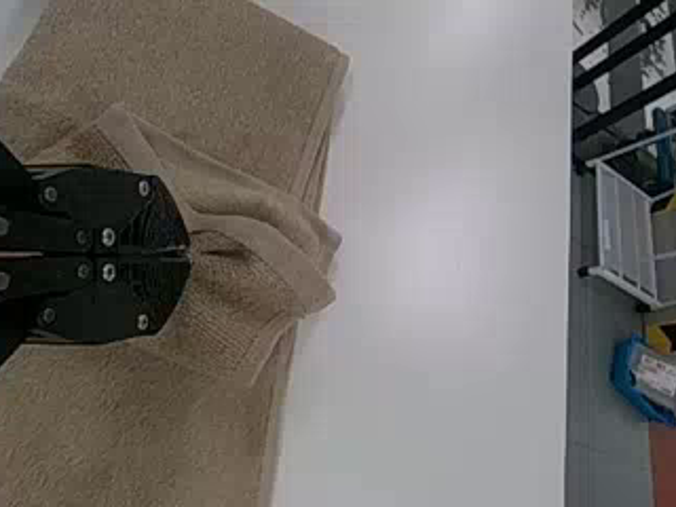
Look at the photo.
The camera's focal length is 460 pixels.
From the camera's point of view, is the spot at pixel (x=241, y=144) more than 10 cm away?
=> yes
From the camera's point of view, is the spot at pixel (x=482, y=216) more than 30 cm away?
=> yes
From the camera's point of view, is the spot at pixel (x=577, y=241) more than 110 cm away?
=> yes
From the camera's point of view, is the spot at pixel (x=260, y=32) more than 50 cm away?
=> no
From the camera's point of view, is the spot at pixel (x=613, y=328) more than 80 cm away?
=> yes
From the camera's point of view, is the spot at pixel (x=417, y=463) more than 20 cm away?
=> yes
